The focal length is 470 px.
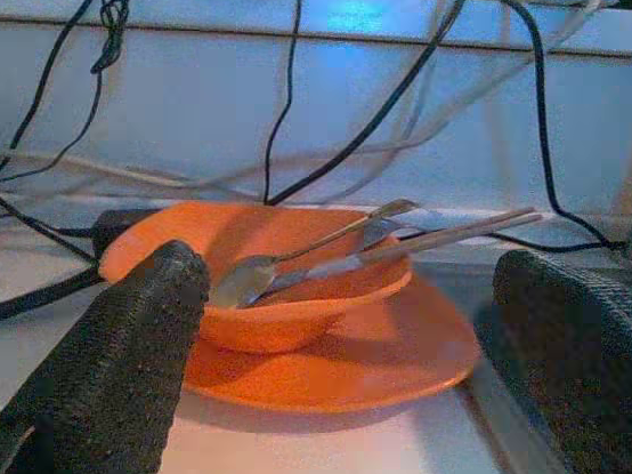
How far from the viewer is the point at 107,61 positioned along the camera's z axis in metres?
0.367

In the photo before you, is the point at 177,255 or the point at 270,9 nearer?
the point at 177,255

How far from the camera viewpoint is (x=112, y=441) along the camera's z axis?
62 mm

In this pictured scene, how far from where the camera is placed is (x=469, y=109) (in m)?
0.449

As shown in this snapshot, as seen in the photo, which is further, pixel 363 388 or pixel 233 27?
pixel 233 27

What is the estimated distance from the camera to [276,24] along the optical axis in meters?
0.413

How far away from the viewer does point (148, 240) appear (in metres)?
0.319

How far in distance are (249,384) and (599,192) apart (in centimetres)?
43.1

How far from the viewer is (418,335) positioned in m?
0.319

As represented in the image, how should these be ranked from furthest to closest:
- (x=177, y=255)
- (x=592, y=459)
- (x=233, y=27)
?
(x=233, y=27) > (x=177, y=255) > (x=592, y=459)

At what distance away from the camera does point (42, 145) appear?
0.447m

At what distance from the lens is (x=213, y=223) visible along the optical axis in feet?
1.222

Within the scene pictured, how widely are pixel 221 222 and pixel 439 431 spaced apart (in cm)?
22.6

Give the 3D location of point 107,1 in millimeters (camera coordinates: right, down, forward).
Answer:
(-183, -207, 397)

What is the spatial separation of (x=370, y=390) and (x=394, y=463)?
1.67 inches

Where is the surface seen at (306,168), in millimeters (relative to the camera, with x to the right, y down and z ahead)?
(-10, -68, 456)

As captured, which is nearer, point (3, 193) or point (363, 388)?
point (363, 388)

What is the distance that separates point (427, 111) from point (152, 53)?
26.4 centimetres

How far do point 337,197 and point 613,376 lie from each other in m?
0.423

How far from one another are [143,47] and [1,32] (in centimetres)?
12.8

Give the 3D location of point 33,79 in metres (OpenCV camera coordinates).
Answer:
(-0.265, -0.148, 0.425)

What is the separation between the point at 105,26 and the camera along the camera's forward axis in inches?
14.80

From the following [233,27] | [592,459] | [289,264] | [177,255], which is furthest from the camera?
[233,27]
